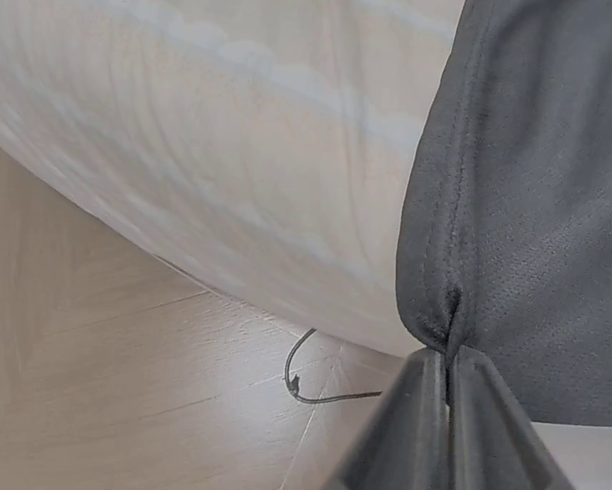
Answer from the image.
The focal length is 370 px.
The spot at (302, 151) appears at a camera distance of 6 inches.
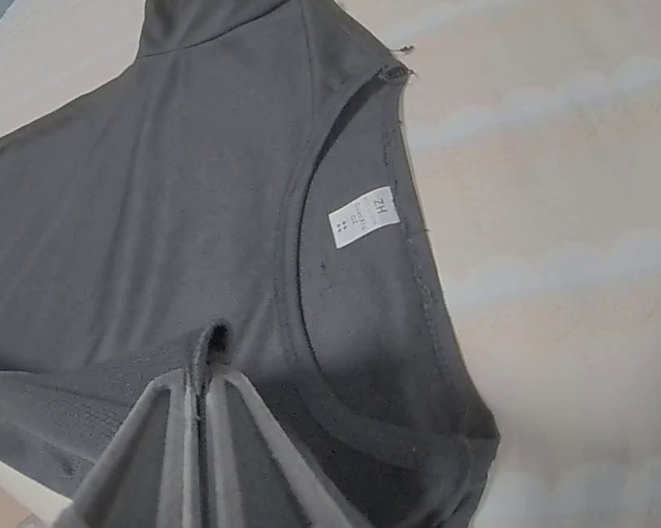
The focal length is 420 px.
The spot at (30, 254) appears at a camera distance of 12 inches.
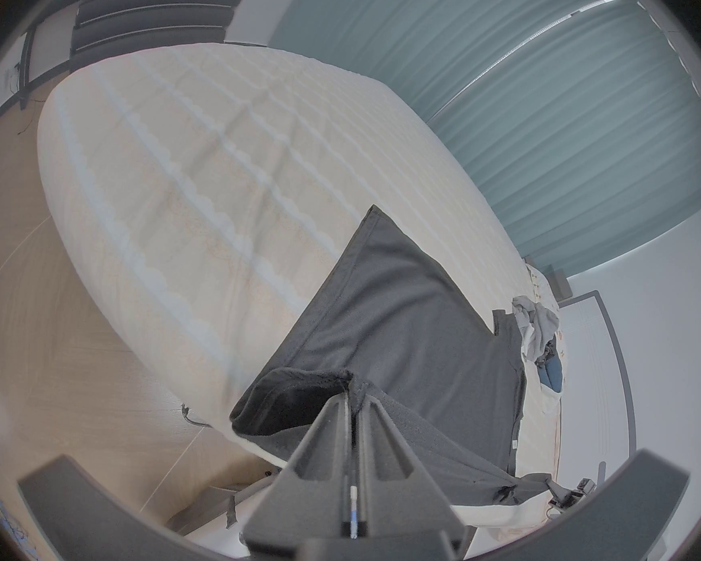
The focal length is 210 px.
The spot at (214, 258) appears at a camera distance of 6 inches.
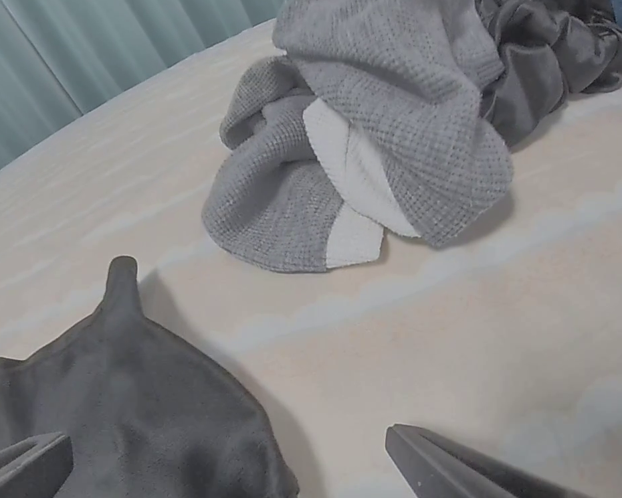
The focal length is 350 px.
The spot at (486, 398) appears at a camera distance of 4 inches.
